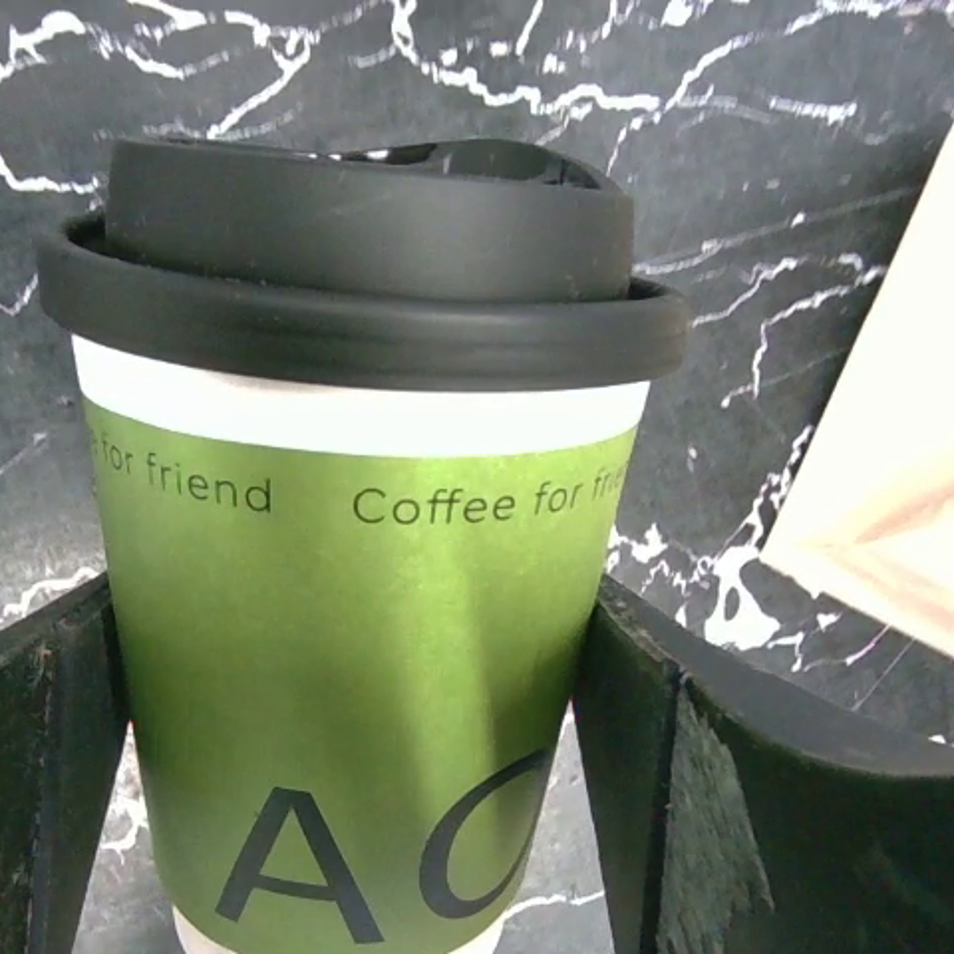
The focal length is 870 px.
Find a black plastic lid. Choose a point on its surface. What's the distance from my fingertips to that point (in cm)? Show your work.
Where the fingertips would meet: at (351, 588), depth ≈ 14.9 cm
Black plastic lid: at (410, 267), depth ≈ 8.8 cm
Ahead = object depth - fingertip depth = 8.8 - 14.9 = -6.1 cm
Right of the fingertips ≈ 0.9 cm
Down from the fingertips ≈ -4.0 cm
Distance = √(ahead² + right² + down²) = √((-6.1)² + 0.9² + (-4.0)²) = 7.3 cm
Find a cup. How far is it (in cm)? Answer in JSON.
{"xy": [374, 338], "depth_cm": 8.4}
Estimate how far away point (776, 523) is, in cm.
23.9
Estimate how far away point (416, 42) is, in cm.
23.5
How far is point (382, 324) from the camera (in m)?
0.083
